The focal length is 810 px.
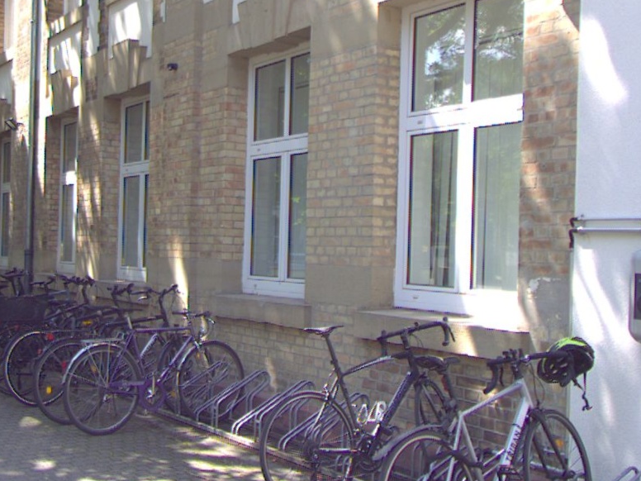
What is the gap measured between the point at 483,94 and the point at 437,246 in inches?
47.7

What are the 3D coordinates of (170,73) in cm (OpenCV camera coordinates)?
(-161, -172, 858)

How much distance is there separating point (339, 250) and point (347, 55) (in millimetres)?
1479

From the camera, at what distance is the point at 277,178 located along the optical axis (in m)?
7.70

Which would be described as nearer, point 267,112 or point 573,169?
point 573,169

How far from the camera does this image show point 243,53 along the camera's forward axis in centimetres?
813

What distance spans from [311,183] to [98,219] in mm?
4401

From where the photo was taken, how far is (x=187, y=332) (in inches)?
273

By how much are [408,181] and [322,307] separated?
47.6 inches

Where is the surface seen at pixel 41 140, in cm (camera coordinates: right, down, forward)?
(-422, -147, 1185)

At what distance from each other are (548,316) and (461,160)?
134 centimetres

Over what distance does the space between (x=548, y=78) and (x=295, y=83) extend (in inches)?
138

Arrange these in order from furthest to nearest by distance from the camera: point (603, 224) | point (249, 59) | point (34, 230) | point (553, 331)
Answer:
1. point (34, 230)
2. point (249, 59)
3. point (553, 331)
4. point (603, 224)

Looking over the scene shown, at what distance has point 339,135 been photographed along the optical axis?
263 inches

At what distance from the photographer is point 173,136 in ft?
28.2

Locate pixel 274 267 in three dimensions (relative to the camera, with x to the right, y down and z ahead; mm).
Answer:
(-446, 246, 7736)

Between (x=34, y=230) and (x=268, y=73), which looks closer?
(x=268, y=73)

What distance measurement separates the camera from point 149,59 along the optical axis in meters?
9.14

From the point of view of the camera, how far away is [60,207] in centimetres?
1199

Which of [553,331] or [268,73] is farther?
[268,73]

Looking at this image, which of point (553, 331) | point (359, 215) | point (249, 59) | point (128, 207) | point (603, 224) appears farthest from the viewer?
point (128, 207)

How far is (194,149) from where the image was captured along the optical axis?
8.37 metres

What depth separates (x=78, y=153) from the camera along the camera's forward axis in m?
10.6
